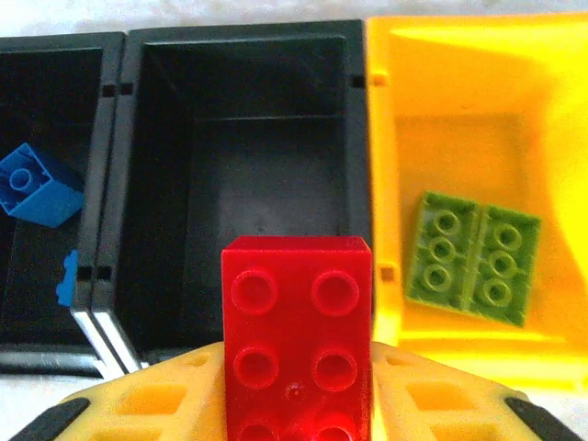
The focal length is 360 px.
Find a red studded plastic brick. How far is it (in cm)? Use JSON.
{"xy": [296, 322], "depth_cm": 7.5}
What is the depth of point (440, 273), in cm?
20.1
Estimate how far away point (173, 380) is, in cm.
7.1
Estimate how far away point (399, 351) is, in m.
0.083
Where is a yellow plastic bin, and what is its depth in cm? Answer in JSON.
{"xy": [478, 83], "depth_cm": 20.6}
